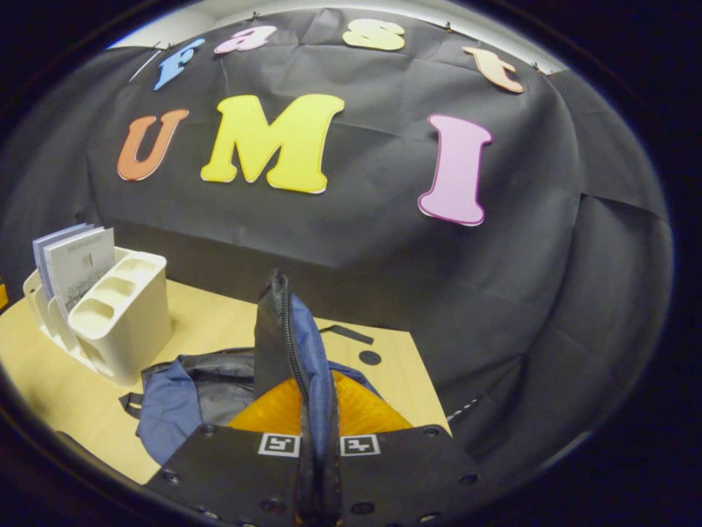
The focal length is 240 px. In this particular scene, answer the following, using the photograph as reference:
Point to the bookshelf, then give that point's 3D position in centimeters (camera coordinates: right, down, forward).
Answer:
(123,322), at (-32.1, 8.7, 21.5)

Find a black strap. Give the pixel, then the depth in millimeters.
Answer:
(346,333), 610 millimeters

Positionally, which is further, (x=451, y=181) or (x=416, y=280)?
(x=416, y=280)

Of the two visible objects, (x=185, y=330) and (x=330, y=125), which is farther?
(x=330, y=125)

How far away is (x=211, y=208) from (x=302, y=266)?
304 mm

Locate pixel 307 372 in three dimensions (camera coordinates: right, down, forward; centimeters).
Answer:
(-2.2, 6.6, 11.4)

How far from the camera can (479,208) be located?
49.9 cm

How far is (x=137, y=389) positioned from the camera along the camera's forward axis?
0.750ft

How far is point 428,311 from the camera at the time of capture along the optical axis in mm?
613

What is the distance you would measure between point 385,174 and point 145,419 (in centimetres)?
69.7

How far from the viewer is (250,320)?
550 mm

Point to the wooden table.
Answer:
(65, 387)

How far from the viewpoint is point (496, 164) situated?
465mm

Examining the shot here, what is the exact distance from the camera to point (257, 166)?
1.711 ft

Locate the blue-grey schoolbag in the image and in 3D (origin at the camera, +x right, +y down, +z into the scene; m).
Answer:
(181,402), at (-0.255, 0.242, 0.238)

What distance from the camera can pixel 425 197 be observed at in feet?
1.667

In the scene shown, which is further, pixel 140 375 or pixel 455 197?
pixel 455 197

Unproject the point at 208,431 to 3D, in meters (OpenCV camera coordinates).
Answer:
(-0.047, 0.066, 0.052)

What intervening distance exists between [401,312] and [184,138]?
854 millimetres

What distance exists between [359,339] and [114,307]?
0.562 m

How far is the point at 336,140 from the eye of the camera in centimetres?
50.1
